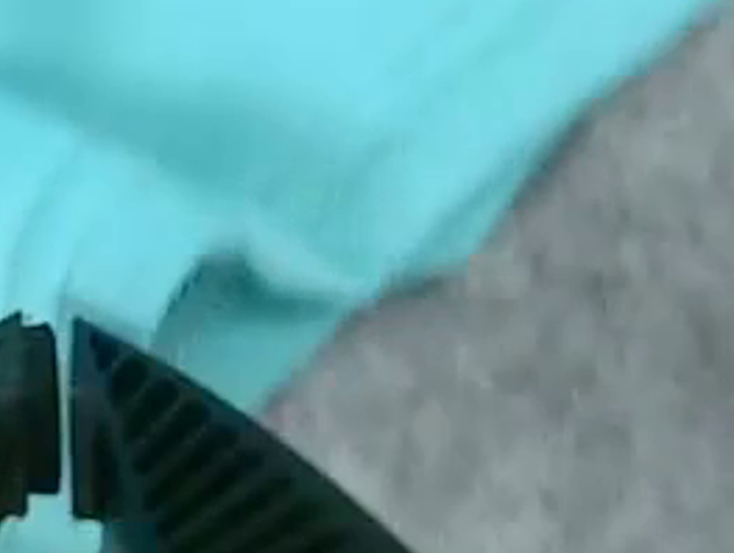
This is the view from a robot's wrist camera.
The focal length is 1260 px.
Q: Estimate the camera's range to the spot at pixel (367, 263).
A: About 7.1 inches.
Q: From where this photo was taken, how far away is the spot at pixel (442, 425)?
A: About 8.1 inches.
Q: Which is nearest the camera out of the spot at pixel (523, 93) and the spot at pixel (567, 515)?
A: The spot at pixel (523, 93).
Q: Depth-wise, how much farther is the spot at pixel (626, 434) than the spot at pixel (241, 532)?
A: About 4.4 inches.
